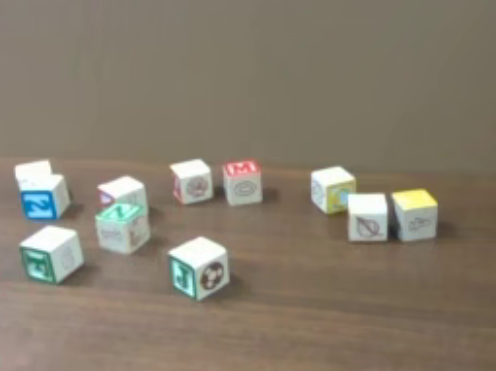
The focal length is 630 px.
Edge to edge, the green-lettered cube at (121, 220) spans 39 mm.
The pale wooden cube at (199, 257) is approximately 41 mm in width.
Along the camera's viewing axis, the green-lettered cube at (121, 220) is 495 mm out.
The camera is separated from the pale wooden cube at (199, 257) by 443 mm.
